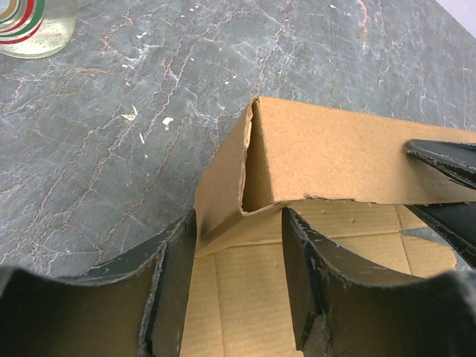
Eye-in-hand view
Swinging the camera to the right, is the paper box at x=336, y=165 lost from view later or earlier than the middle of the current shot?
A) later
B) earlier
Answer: A
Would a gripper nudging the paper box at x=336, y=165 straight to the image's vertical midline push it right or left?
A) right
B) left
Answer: B
